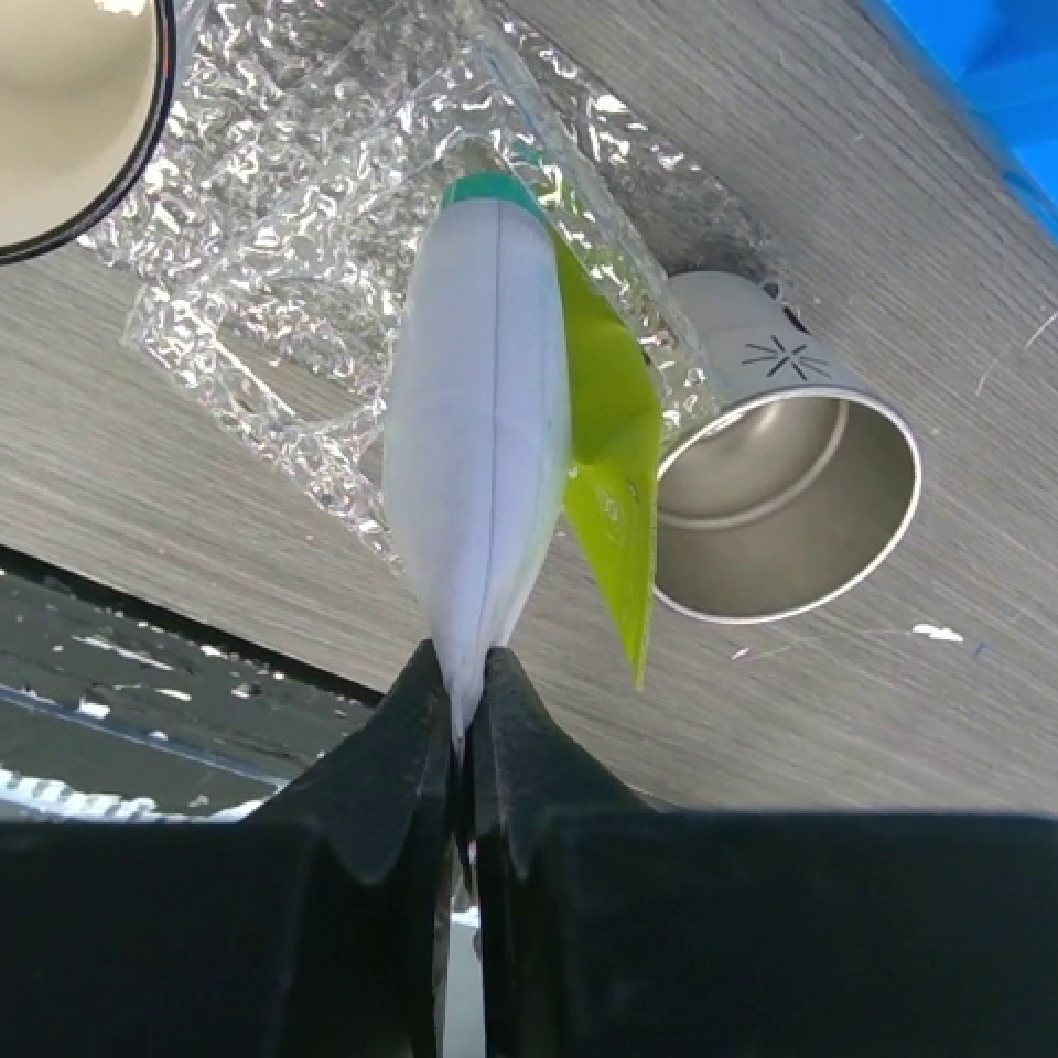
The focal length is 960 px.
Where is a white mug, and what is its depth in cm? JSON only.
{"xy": [785, 474], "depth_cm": 30.1}
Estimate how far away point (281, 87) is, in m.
0.249
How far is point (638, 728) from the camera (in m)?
0.439
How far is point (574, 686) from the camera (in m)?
0.416
